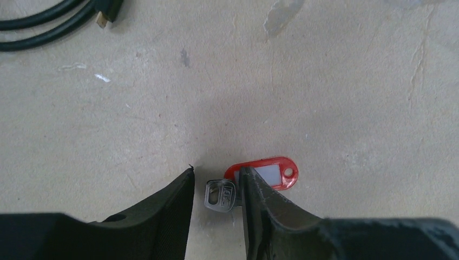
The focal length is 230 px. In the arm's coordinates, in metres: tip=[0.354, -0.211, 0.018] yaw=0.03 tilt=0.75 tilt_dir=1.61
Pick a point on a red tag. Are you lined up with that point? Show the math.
Red tag: at (276, 168)
Where the gripper would land, going straight down: (221, 168)
Offset right in the image ~ 0.037 m
Offset up in the image ~ 0.001 m
Image right, in the arm's axes = (cos(yaw), sin(yaw)) = (cos(0.03), sin(0.03)) = (1.000, 0.030)
Image up, in the arm's axes = (-sin(yaw), cos(yaw)) = (-0.030, 1.000)
Move = offset right * image right + offset up * image up = 0.037 * (1.000, 0.030) + 0.001 * (-0.030, 1.000) = (0.037, 0.002) m
Target = tip + move = (0.354, -0.211) + (0.037, 0.002) = (0.391, -0.209) m
Length of the move = sqrt(0.037**2 + 0.002**2) = 0.037 m
Lined up (within 0.02 m)? 0.037 >= 0.02, so no
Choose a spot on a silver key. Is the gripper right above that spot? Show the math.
Silver key: at (220, 188)
Where the gripper would land, going straight down: (221, 168)
Offset right in the image ~ 0.001 m
Offset up in the image ~ -0.013 m
Image right, in the arm's axes = (cos(yaw), sin(yaw)) = (cos(0.03), sin(0.03)) = (1.000, 0.030)
Image up, in the arm's axes = (-sin(yaw), cos(yaw)) = (-0.030, 1.000)
Move = offset right * image right + offset up * image up = 0.001 * (1.000, 0.030) + (-0.013) * (-0.030, 1.000) = (0.001, -0.013) m
Target = tip + move = (0.354, -0.211) + (0.001, -0.013) = (0.355, -0.224) m
Length of the move = sqrt(0.001**2 + (-0.013)**2) = 0.013 m
Lined up (within 0.02 m)? 0.013 < 0.02, so yes
